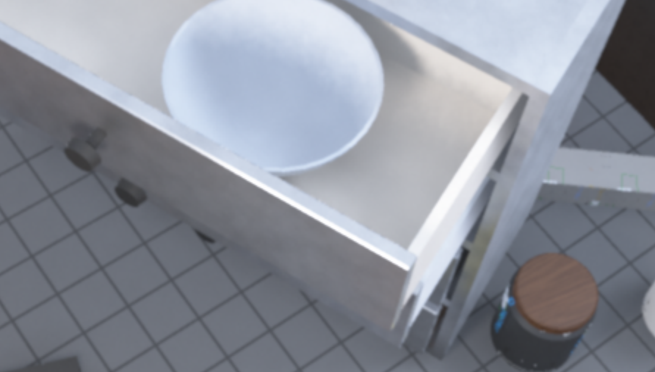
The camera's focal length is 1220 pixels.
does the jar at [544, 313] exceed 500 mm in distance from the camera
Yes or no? Yes
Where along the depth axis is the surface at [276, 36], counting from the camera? 965 mm or so.
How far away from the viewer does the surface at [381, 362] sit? 1259 mm.
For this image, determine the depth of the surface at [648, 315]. Close to 1286 mm.
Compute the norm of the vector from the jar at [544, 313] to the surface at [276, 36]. About 401 mm, straight-line.
